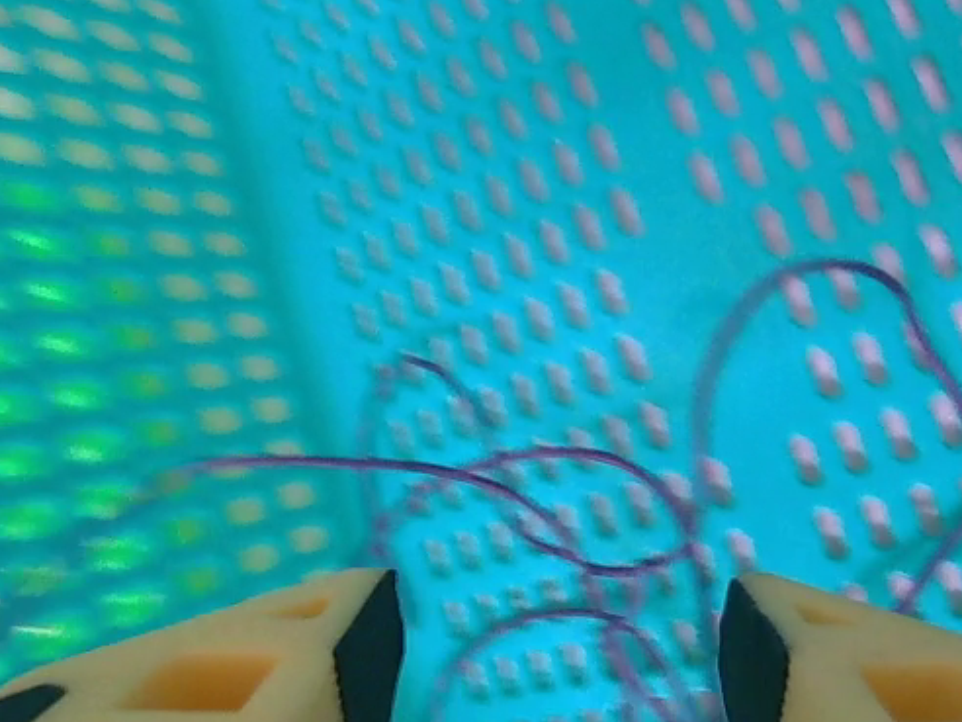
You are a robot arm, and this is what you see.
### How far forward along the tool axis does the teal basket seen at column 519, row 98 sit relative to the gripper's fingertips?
109 millimetres

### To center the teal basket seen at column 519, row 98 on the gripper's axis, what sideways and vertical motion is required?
10 millimetres left and 42 millimetres up

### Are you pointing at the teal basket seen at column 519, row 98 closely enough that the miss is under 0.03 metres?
no

